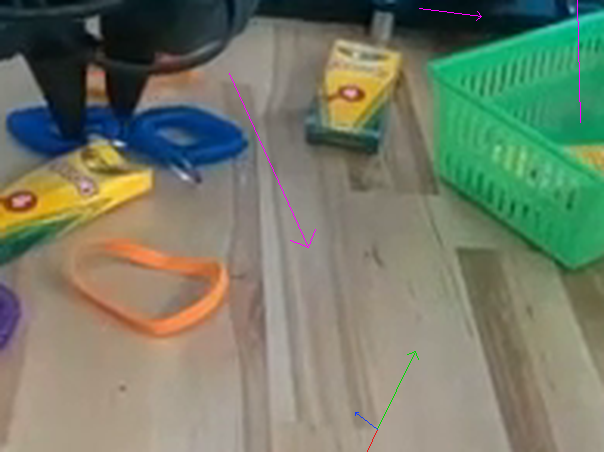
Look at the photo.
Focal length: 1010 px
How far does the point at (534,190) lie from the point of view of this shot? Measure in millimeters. 458 mm
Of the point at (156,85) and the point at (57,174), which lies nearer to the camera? The point at (57,174)
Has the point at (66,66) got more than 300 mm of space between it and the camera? Yes
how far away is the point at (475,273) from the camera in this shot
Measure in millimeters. 453 mm
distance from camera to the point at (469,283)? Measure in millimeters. 448 mm
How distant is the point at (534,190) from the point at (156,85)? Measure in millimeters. 211 mm
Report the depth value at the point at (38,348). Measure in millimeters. 378 mm
